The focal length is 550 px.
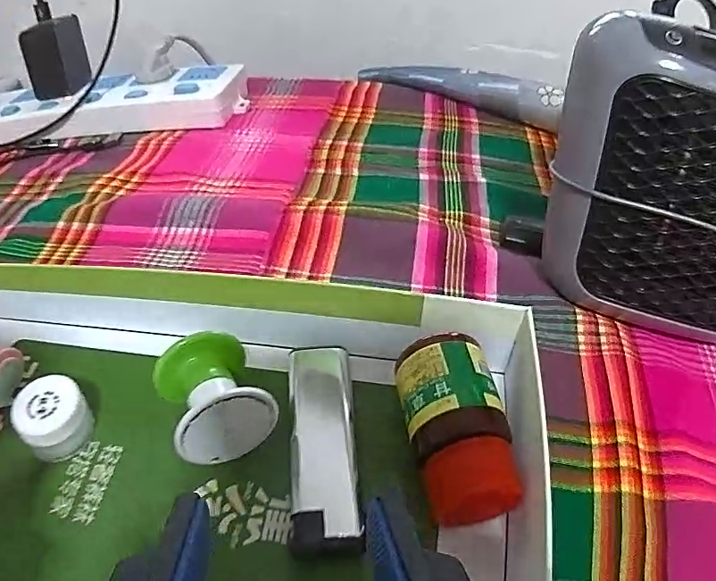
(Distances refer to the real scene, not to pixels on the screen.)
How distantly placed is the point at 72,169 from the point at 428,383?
295 millimetres

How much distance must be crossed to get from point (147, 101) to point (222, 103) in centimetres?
5.5

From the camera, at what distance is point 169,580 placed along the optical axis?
3.05 inches

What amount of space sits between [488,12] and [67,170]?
1.393ft

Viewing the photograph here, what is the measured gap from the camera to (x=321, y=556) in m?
0.148

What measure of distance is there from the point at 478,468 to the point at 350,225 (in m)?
0.151

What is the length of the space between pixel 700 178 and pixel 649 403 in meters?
0.091

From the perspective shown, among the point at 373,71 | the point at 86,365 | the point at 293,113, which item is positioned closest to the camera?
the point at 86,365

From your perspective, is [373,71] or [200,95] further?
[373,71]

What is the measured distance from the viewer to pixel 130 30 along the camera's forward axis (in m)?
0.547

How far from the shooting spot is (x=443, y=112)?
400 mm

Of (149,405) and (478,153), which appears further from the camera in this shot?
(478,153)

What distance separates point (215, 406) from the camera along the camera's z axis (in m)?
0.154

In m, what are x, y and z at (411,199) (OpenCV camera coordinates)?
(0.030, -0.051, 0.302)

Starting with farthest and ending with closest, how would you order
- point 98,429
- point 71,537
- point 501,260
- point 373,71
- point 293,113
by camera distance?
point 373,71 > point 293,113 > point 501,260 > point 98,429 > point 71,537

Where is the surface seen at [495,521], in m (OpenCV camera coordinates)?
(0.045, 0.071, 0.158)

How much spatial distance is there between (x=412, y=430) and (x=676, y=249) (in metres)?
0.132

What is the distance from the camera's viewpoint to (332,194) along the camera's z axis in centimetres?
30.3

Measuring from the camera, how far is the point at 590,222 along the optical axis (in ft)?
0.663

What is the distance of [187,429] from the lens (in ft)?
0.505

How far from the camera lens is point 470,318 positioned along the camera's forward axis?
18.8cm

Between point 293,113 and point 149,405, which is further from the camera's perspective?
point 293,113

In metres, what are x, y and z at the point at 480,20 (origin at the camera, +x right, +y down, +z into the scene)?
(0.133, -0.281, 0.511)
